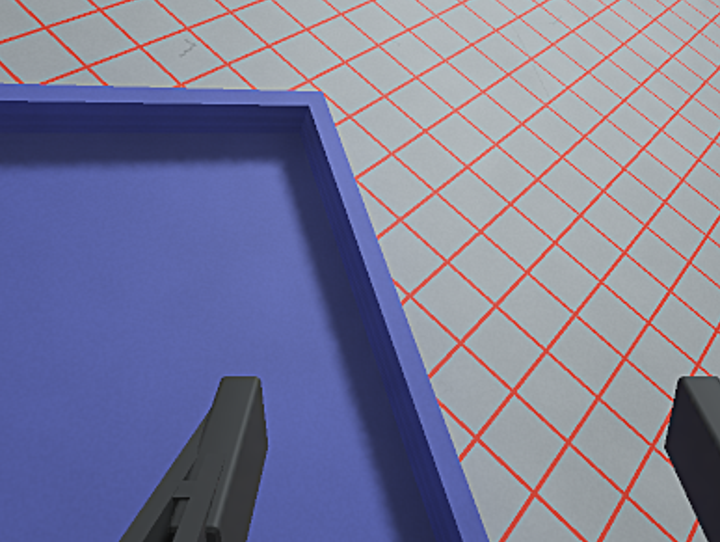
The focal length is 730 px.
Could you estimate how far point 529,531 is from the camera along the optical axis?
150mm

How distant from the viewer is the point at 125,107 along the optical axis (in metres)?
0.164

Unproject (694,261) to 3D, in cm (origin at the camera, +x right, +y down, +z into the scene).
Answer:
(10.0, -0.3, 21.4)

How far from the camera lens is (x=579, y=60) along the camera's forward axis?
0.843ft

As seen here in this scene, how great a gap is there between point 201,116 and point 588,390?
0.114m

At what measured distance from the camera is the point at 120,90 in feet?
0.538

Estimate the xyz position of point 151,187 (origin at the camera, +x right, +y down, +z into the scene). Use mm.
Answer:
(-47, -19, 164)

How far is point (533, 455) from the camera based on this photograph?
16.0 centimetres

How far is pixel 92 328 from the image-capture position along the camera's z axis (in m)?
0.142

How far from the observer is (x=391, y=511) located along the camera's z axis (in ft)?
0.460

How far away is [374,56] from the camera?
221 millimetres
